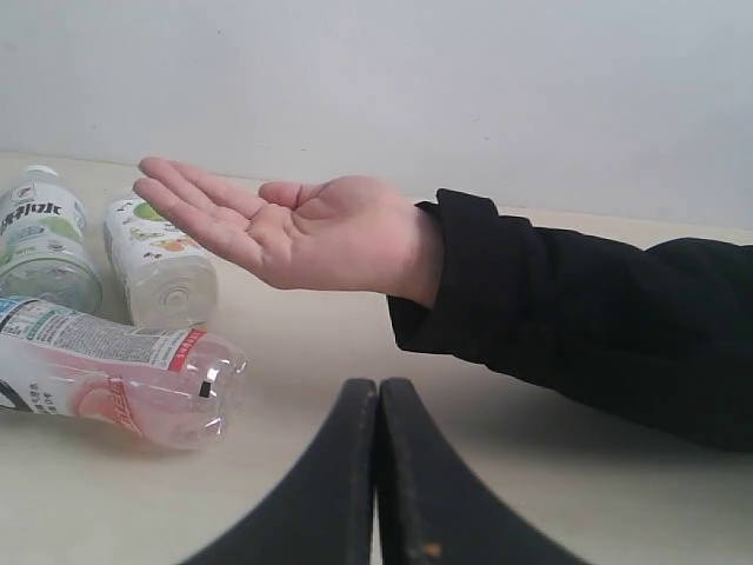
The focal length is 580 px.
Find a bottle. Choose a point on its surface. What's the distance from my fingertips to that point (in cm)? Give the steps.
Where the fingertips would meet: pixel (372, 413), depth ≈ 12.0 cm
Bottle: pixel (160, 383), depth ≈ 28.8 cm
Forward = object depth − fingertip depth = 28.8 − 12.0 = 16.8 cm
Right of the fingertips ≈ -10.5 cm
Down from the fingertips ≈ 2.9 cm
Distance = √(forward² + right² + down²) = √(16.8² + (-10.5)² + 2.9²) = 20.0 cm
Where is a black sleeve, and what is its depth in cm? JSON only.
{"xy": [639, 334], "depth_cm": 28.0}
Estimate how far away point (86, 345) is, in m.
0.30
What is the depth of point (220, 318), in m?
0.44
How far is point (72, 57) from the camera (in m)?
0.61
